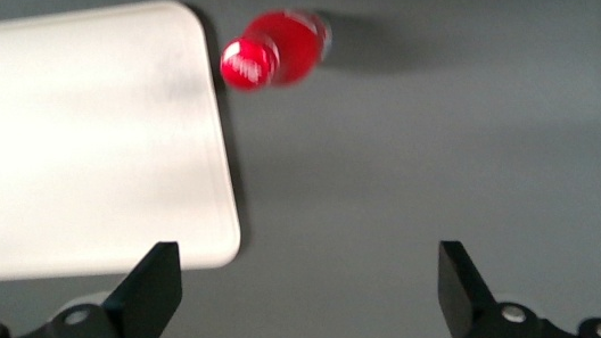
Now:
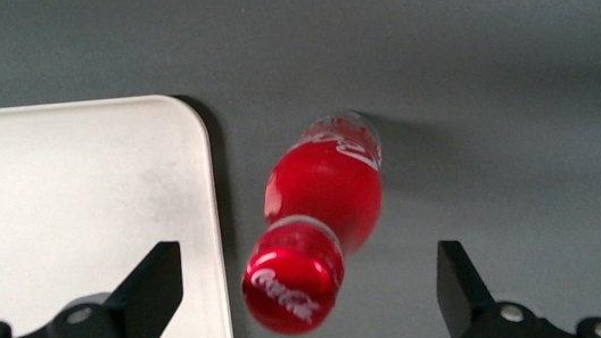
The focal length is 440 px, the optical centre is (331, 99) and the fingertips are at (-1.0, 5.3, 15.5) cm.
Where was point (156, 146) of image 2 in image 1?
[166, 42]
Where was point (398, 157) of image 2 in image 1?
[345, 42]
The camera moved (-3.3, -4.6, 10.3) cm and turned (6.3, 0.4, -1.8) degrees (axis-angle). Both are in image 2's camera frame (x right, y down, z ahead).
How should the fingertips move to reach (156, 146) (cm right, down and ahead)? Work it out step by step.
Match in image 1: (166, 42)
Lens distortion: small
Without the rotation = (166, 42) rotated by (-6.3, -0.4, 1.8) degrees = (165, 85)
Parallax in y = 85 - 146 = -61 px
Pixels from centre = 85 - 99 = -14 px
Depth = (focal length * move down - pixels from centre * move ahead) / parallax = (440 * (-4.6) - (-14) * 10.3) / (-61) = (-2024 - (-144.2)) / (-61) = -1879.8 / (-61) = 30.8 cm
Right of the camera = (x - centre x) * depth / focal length = (156 - 331) * 30.8 / 440 = -12.2 cm
Down from the camera = (y - centre y) * depth / focal length = (146 - 99) * 30.8 / 440 = 3.3 cm
Offset = (right, down, depth) - fingertips = (-12.2, 3.3, 30.8) - (-1.0, 5.3, 15.5) = (-11.2, -2.0, 15.3) cm
Is that point where the fingertips would close? no
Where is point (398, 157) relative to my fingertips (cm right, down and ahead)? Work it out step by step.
Match in image 1: (345, 42)
Lens distortion: small
Without the rotation = (345, 42) rotated by (-6.3, -0.4, 1.8) degrees = (343, 91)
Parallax in y = 91 - 157 = -66 px
Pixels from centre = 91 - 99 = -8 px
Depth = (focal length * move down - pixels from centre * move ahead) / parallax = (440 * (-4.6) - (-8) * 10.3) / (-66) = (-2024 - (-82.4)) / (-66) = -1941.6 / (-66) = 29.4 cm
Right of the camera = (x - centre x) * depth / focal length = (398 - 331) * 29.4 / 440 = 4.5 cm
Down from the camera = (y - centre y) * depth / focal length = (157 - 99) * 29.4 / 440 = 3.9 cm
Offset = (right, down, depth) - fingertips = (4.5, 3.9, 29.4) - (-1.0, 5.3, 15.5) = (5.5, -1.4, 13.9) cm
Is that point where the fingertips would close? no
